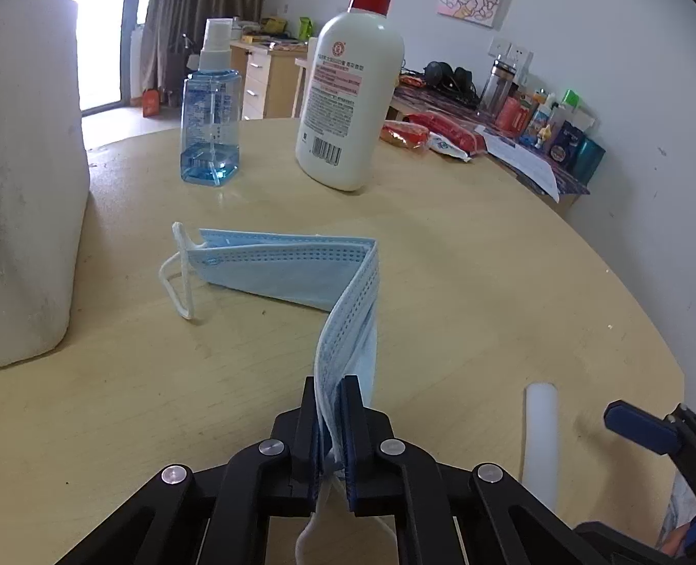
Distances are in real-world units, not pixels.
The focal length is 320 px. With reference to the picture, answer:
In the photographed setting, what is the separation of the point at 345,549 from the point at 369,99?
248 mm

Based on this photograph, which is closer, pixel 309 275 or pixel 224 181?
pixel 309 275

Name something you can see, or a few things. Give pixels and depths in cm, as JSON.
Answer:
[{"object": "blue spray bottle", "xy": [210, 117], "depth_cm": 18.4}, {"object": "round table", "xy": [506, 265], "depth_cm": 24.1}, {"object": "lotion pump bottle", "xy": [351, 85], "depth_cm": 18.7}, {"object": "face mask", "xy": [296, 267], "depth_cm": 14.3}]

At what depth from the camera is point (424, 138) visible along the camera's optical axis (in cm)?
36.6

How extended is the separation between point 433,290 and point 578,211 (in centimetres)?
98.5

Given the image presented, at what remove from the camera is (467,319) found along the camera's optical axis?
7.17 inches

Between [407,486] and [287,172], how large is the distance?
247mm

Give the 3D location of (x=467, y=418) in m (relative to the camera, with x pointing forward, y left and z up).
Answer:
(0.135, -0.059, -0.064)

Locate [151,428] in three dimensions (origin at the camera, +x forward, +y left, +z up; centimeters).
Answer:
(9.6, 7.6, -5.6)

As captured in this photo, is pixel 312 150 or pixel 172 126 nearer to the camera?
pixel 312 150

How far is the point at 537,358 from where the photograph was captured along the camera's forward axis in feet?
0.576

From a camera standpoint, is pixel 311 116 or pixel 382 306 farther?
pixel 311 116

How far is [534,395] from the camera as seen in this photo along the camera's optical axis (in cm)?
14.5

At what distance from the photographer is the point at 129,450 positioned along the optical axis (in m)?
0.087

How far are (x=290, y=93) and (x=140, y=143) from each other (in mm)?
1318

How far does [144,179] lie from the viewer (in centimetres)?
20.7

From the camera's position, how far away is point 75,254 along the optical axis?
135 millimetres

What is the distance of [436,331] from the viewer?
6.65 inches
